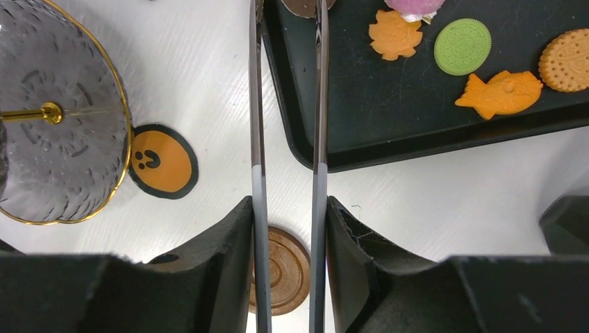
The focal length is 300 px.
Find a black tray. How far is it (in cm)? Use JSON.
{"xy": [397, 121], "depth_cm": 28.1}
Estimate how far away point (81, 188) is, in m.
0.35
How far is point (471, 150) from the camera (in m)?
0.28
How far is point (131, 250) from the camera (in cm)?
36.6
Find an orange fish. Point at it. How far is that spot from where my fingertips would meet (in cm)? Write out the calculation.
Where the fingertips would meet: at (289, 201), depth: about 15.0 cm
Orange fish: at (508, 95), depth: about 24.6 cm
Ahead = object depth - fingertip depth = 24.6 - 15.0 = 9.6 cm
Right of the fingertips: about 18.0 cm
Down from the fingertips: about -7.7 cm
Straight-line distance = sqrt(ahead^2 + right^2 + down^2) = sqrt(9.6^2 + 18.0^2 + (-7.7)^2) = 21.8 cm
